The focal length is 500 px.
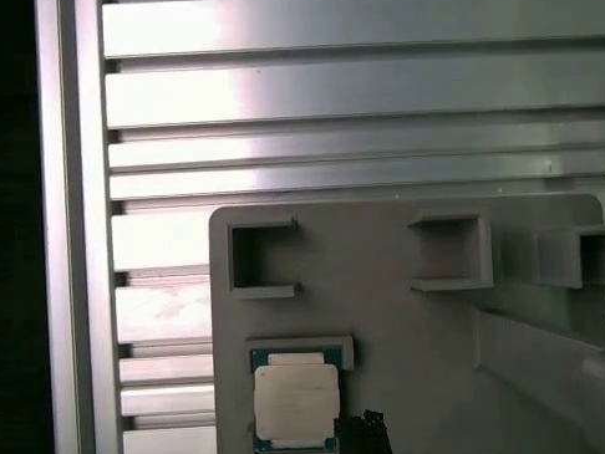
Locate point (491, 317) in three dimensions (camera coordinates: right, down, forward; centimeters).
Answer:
(9.4, 4.5, 24.1)

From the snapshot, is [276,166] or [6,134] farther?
[6,134]

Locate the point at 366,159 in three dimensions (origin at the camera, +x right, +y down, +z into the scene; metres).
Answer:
(0.036, -0.038, 0.278)

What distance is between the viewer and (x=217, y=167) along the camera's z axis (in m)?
0.281

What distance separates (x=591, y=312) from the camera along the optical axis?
262 mm

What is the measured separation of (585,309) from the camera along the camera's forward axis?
0.262m

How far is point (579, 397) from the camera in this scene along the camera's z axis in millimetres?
143

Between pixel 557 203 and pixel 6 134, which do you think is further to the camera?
pixel 6 134

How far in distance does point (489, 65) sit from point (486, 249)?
0.117 metres

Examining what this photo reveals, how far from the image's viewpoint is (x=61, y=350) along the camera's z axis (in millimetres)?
276

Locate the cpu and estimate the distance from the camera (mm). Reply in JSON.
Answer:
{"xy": [295, 404], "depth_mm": 249}

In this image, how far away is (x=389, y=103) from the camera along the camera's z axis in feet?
0.915

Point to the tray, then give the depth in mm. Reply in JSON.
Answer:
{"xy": [432, 353], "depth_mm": 263}

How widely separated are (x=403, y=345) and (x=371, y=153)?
4.24 inches

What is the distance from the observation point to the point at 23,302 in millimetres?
1129

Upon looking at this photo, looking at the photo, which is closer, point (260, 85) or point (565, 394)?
point (565, 394)

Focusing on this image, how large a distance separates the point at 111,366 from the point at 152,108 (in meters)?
0.145

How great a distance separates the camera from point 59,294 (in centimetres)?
27.8

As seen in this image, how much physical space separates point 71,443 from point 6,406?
103.4cm
